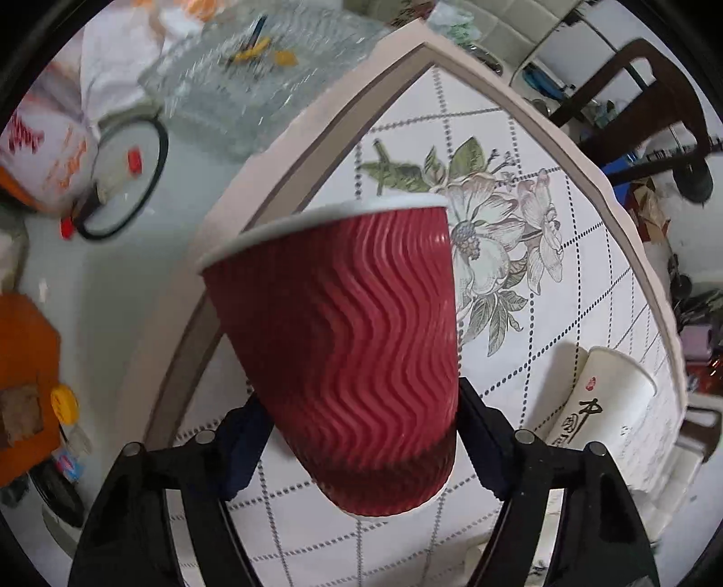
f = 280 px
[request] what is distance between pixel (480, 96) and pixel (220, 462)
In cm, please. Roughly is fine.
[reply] It's about 27 cm.
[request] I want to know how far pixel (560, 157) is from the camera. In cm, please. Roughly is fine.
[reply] 17 cm.
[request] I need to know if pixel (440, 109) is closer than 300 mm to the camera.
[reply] Yes.
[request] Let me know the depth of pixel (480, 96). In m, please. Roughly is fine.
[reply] Maybe 0.16 m.
